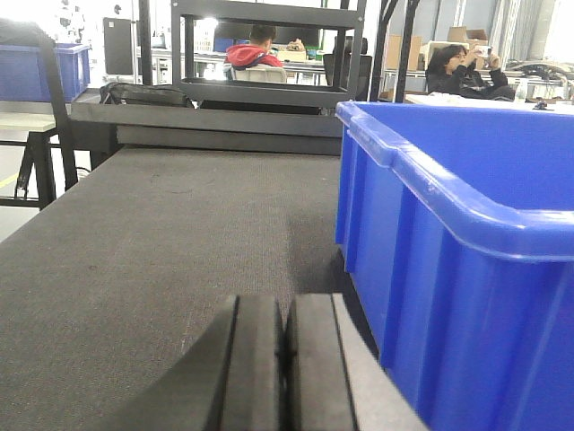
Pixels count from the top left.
What depth does the camera see point (478, 144) at? -> ~0.506 m
What's the camera depth reading for point (138, 254)? -> ~0.499 m
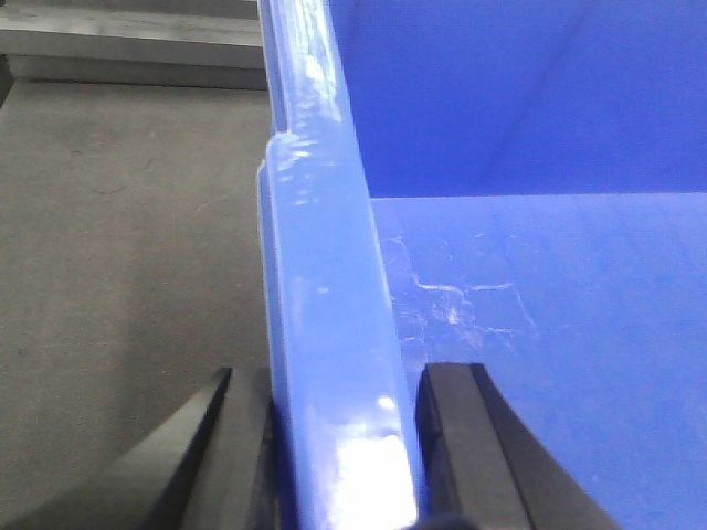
What depth does the camera see point (519, 354) at? -> ~0.296 m
What's the camera depth reading for the belt seen at (123, 244)? -> ~0.631 m
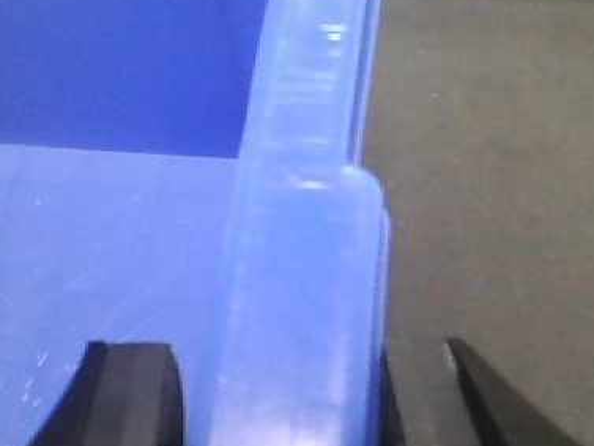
What depth does the camera see the belt seen at (564, 189) at? -> ~0.680 m
What's the camera depth reading for point (432, 312)? -> ~0.592 m
